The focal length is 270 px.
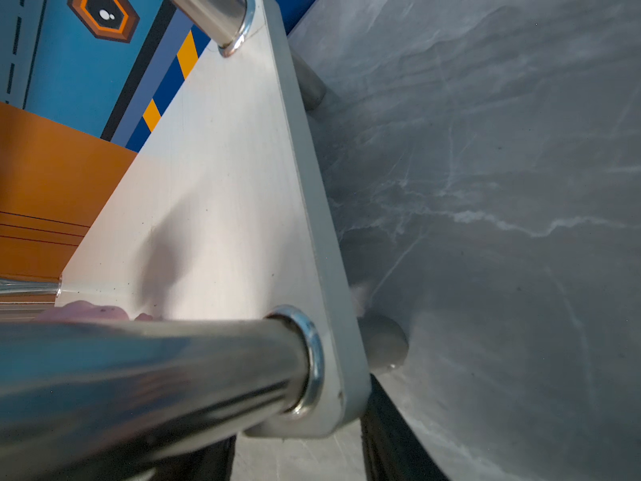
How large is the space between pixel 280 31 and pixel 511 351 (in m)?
0.164

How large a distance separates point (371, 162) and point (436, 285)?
0.234 feet

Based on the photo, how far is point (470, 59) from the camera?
13.0 centimetres

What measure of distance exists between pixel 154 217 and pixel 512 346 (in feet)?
0.698

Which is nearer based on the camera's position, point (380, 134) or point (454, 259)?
point (454, 259)

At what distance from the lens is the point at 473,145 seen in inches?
4.90

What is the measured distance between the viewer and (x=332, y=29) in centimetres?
19.0

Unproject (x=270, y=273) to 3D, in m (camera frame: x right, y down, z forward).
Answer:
(-0.020, 0.012, 0.102)

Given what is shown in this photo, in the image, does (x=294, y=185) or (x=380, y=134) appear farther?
(x=380, y=134)

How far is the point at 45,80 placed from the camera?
225 mm

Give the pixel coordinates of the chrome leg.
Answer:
[109, 375]

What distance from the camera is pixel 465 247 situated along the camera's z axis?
12.1 centimetres

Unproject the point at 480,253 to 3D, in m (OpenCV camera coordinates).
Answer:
(0.065, 0.005, 0.117)

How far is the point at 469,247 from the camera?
12.0 cm

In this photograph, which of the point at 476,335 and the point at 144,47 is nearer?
the point at 476,335

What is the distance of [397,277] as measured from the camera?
0.137 metres

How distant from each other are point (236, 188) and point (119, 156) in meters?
0.302

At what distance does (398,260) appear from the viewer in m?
0.138
